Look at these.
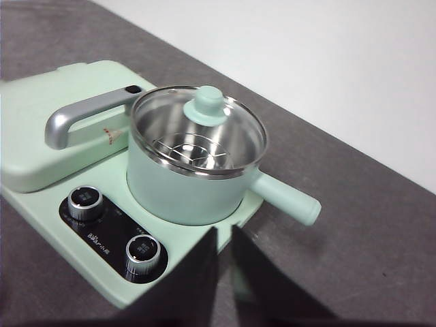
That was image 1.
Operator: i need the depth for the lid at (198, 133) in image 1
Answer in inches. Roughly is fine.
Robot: 16 inches
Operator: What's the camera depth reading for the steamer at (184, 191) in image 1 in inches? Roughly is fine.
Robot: 12 inches
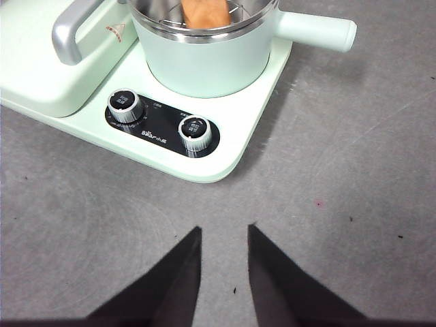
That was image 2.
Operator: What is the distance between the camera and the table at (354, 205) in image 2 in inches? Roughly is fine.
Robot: 14 inches
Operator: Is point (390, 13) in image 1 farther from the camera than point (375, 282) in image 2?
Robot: yes
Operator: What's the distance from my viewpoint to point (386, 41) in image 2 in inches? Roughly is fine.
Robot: 18 inches
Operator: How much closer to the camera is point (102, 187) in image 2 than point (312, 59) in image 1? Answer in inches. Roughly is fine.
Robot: 12 inches
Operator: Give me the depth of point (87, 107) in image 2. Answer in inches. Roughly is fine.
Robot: 14 inches
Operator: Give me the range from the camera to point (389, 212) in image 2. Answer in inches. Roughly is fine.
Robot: 14 inches
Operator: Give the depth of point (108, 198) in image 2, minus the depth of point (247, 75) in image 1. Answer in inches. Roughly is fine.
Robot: -16 inches
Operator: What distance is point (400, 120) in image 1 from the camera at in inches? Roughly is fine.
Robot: 24 inches
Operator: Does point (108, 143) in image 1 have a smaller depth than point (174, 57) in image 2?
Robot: no
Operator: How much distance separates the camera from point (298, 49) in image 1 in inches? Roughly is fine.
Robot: 26 inches
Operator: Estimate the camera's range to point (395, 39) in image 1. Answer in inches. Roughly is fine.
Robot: 22 inches
